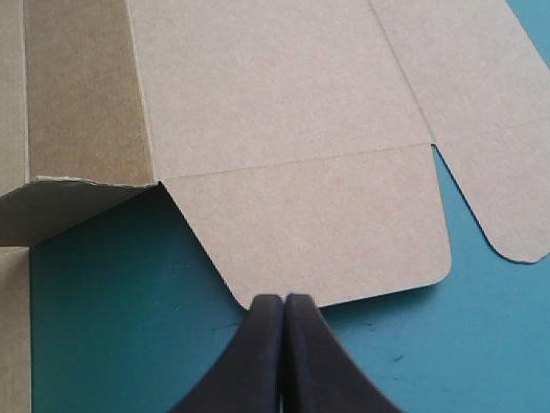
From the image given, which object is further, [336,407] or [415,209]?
[415,209]

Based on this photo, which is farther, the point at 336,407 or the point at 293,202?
the point at 293,202

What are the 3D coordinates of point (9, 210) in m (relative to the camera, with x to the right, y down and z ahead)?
(-0.128, 0.002, 0.252)

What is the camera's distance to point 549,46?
1.241 ft

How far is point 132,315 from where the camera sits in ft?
1.005

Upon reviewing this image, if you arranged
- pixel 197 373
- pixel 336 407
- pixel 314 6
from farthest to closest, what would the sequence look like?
1. pixel 314 6
2. pixel 197 373
3. pixel 336 407

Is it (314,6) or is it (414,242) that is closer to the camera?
(414,242)

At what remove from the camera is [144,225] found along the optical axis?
0.332m

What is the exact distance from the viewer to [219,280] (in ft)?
1.026

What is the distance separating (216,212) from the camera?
33.2cm

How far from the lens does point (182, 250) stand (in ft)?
1.058

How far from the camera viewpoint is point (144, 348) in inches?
11.71

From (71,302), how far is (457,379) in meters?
0.224

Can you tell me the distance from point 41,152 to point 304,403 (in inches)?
12.58

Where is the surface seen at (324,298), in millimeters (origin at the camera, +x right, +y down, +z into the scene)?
(29, 54, 303)

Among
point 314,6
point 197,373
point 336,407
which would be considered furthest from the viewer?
point 314,6

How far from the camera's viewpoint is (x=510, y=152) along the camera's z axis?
342 mm

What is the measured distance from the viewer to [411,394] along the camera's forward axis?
280 mm

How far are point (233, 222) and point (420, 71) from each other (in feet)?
0.580

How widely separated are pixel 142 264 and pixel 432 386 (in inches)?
7.13

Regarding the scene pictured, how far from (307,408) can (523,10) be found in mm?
410

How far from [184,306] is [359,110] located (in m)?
0.179

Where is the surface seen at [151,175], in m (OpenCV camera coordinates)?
(-0.078, -0.020, 0.326)
